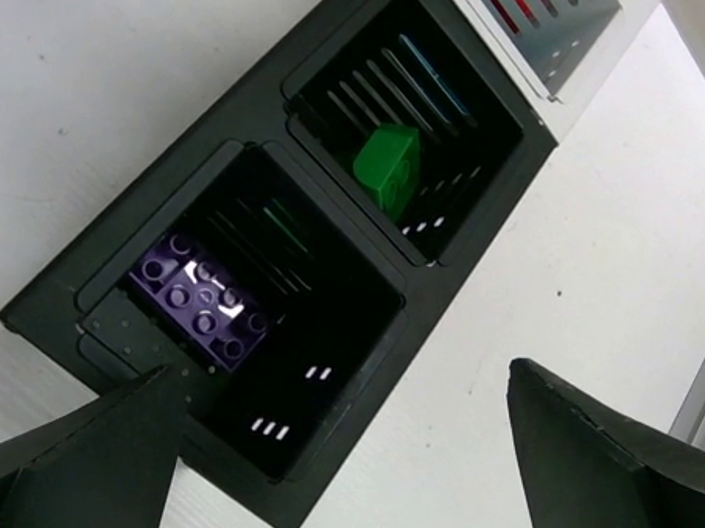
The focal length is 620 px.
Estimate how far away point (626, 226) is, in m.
0.480
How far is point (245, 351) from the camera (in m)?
0.275
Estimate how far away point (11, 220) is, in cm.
26.9
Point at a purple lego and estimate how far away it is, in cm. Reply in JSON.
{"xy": [201, 299], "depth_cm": 26.5}
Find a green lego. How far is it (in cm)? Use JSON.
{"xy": [386, 167], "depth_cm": 26.7}
